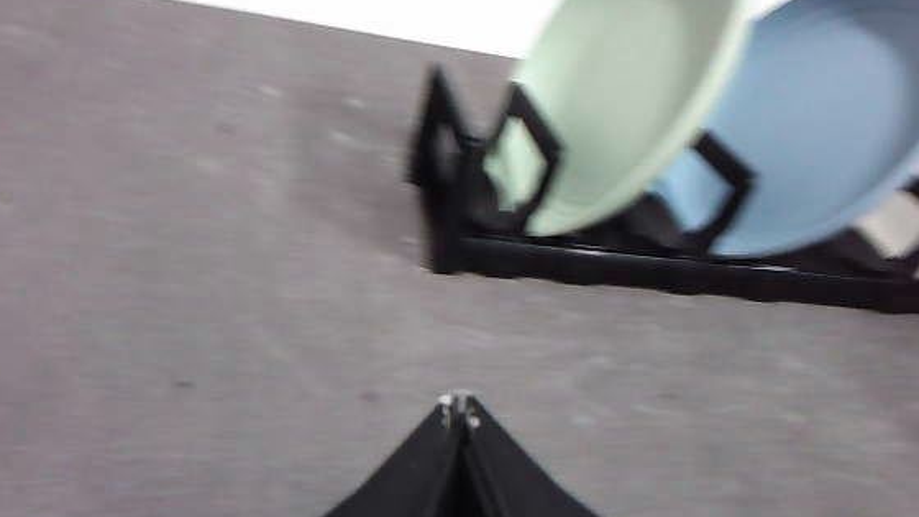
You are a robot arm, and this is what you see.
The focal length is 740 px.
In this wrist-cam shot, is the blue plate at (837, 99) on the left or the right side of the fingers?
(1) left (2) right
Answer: (2) right
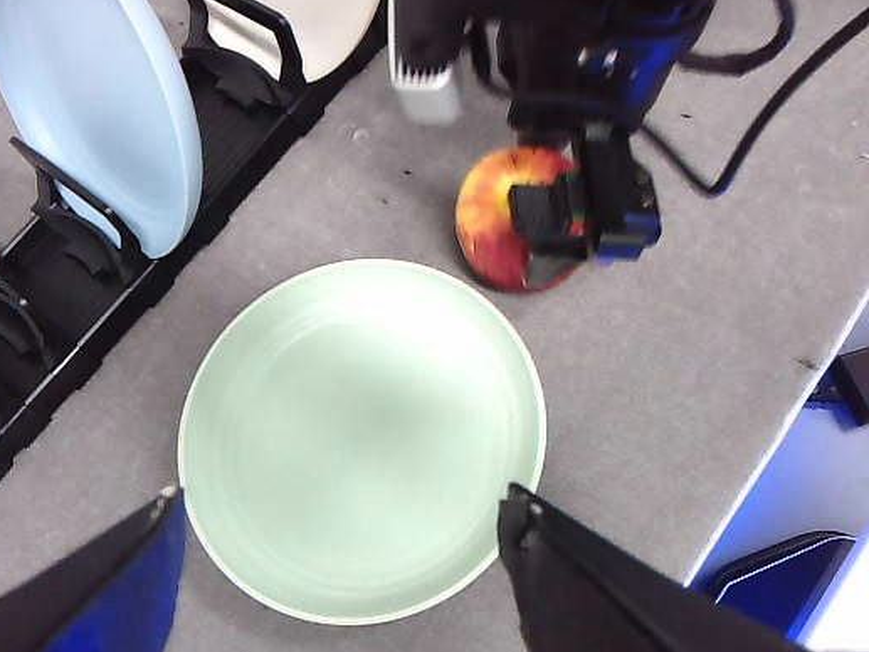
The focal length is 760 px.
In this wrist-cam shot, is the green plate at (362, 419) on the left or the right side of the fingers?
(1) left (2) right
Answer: (2) right
